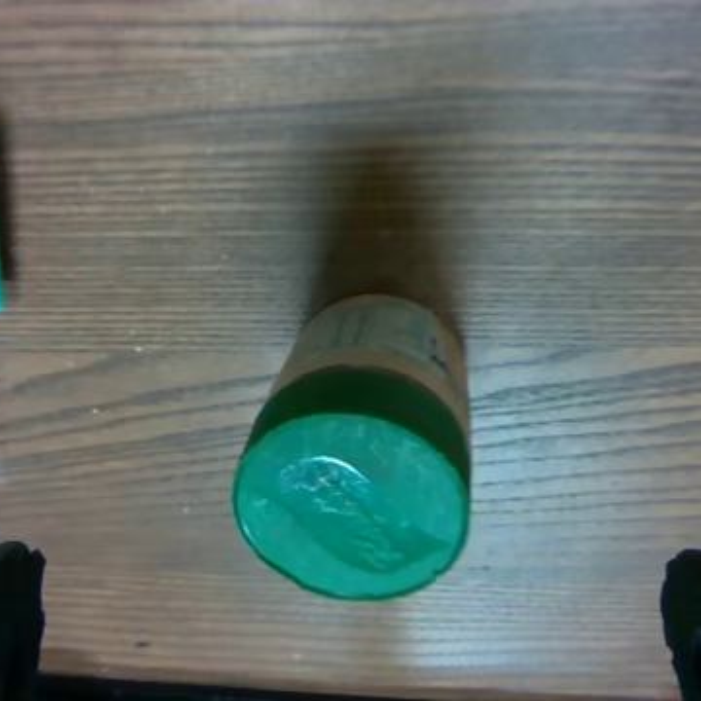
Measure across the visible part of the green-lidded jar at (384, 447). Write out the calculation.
Real span ≈ 5.9 cm
Edge pixels: (246, 447), (468, 447)
Span in pixels = 468 − 246 = 222 px
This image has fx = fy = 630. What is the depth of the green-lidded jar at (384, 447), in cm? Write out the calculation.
Depth = focal length × real span / span in pixels = 630 × 5.9 / 222 = 16.7 cm
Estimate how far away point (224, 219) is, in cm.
22.5
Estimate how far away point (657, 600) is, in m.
0.278
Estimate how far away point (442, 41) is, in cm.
19.2
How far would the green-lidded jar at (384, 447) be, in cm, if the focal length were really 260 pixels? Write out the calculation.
Depth = focal length × real span / span in pixels = 260 × 5.9 / 222 = 6.9 cm
